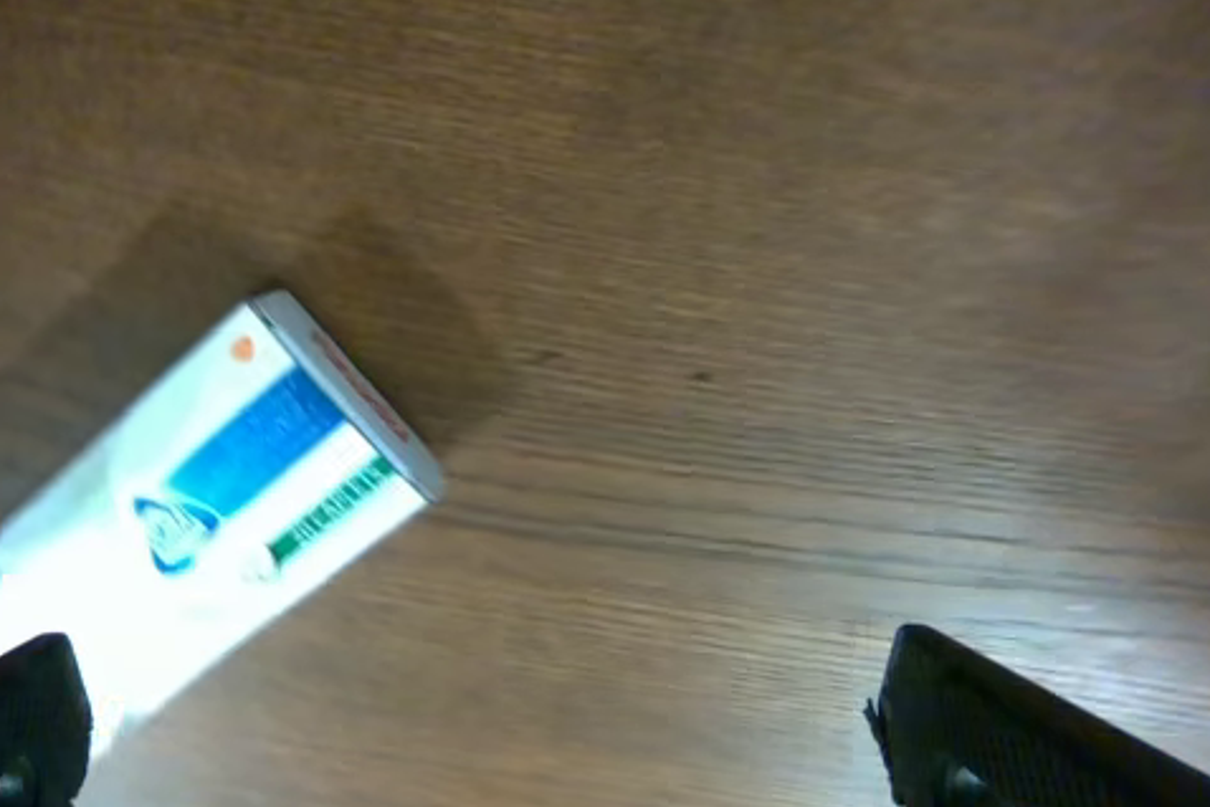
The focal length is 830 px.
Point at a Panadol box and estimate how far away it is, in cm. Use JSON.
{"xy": [261, 469], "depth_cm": 15.7}
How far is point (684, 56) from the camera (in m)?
0.162
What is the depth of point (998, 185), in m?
0.166
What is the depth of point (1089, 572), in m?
0.188
